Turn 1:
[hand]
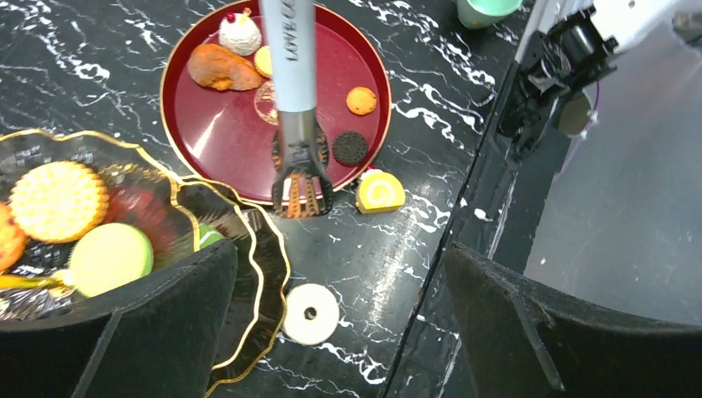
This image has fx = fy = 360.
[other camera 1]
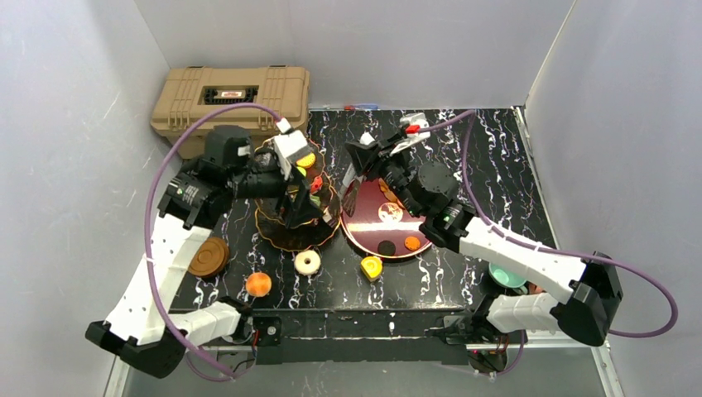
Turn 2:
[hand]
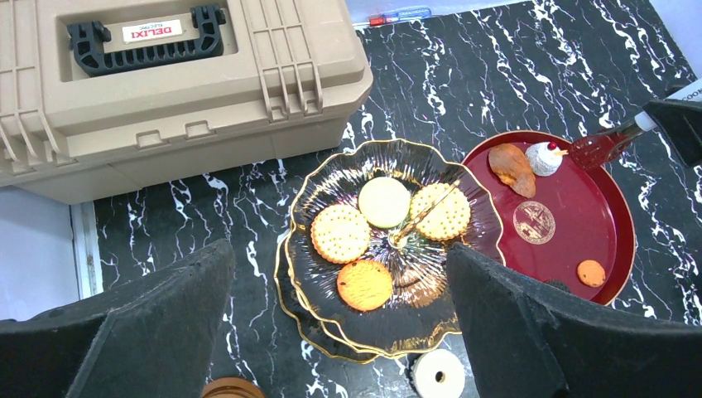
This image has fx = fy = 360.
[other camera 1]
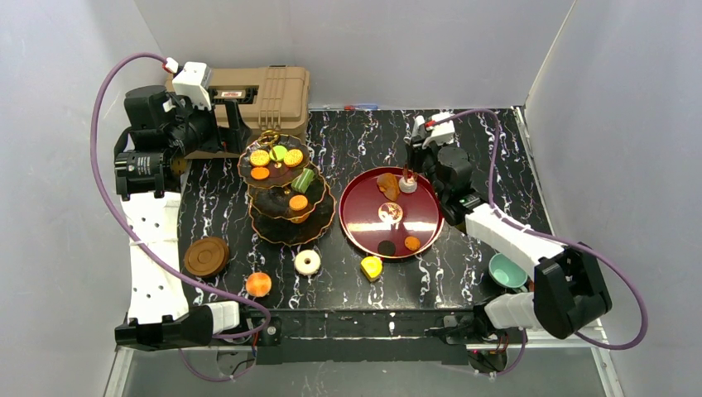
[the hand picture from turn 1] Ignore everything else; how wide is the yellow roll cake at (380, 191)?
6.2 centimeters
